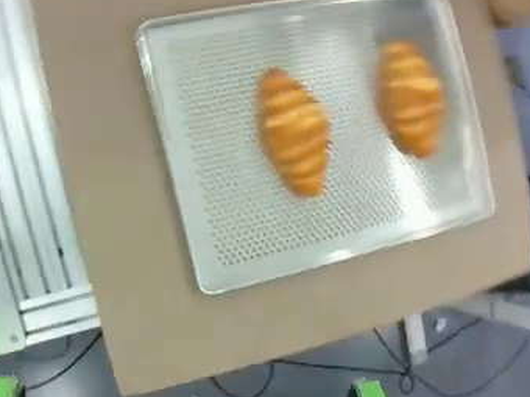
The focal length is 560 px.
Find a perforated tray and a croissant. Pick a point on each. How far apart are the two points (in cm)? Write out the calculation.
Perforated tray: pixel (253, 231), depth ~ 62.2 cm
Croissant: pixel (293, 128), depth ~ 57.9 cm
Offset in the image plane ~ 11.5 cm
Depth offset = 62.2 - 57.9 = 4.3 cm
Straight-line distance = sqrt(offset in the image plane**2 + depth offset**2) = sqrt(11.5**2 + 4.3**2) = 12.3 cm
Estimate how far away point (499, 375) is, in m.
1.72
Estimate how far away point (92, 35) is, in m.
0.59
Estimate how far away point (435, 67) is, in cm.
65.7
